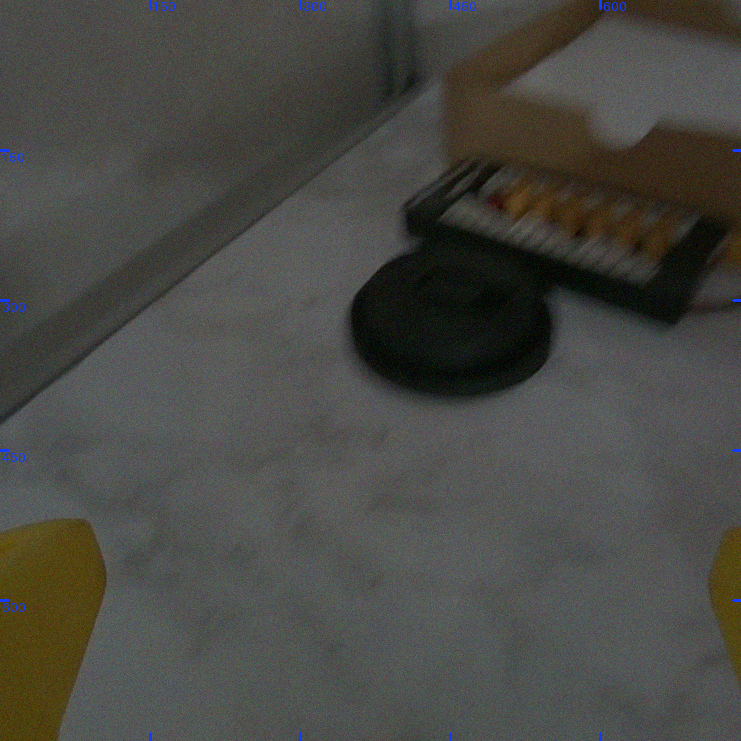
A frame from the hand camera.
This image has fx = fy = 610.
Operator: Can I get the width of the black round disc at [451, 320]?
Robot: 8.6 cm or so.
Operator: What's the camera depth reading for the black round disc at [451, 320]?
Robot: Approximately 24.8 cm.
